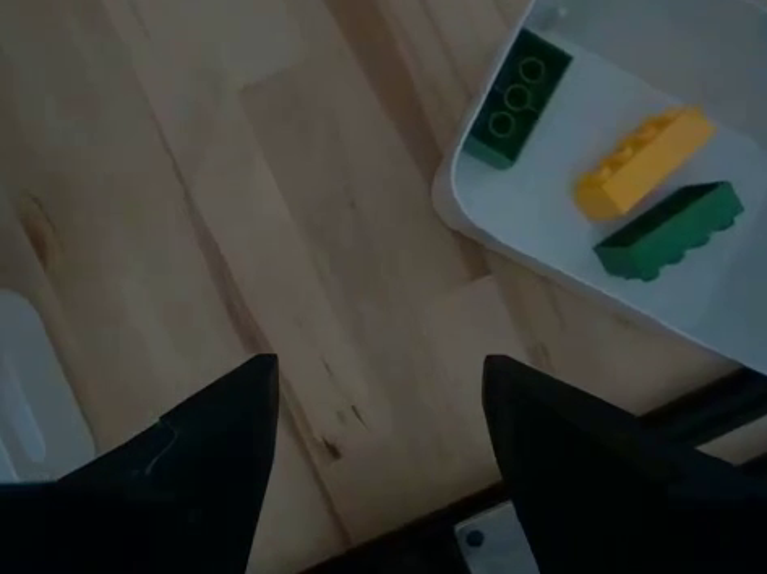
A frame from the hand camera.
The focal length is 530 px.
Which half, bottom or top, does the yellow block at pixel column 657, row 149 occupy after the frame is given a three-quarter turn anticlockwise?
bottom
Suppose the robot wants the green block at pixel column 675, row 227 dead centre in its view. Should it rotate the camera right or left?
right
If this photo were rotated 180 degrees, would the yellow block at pixel column 657, row 149 end up left of centre?
yes
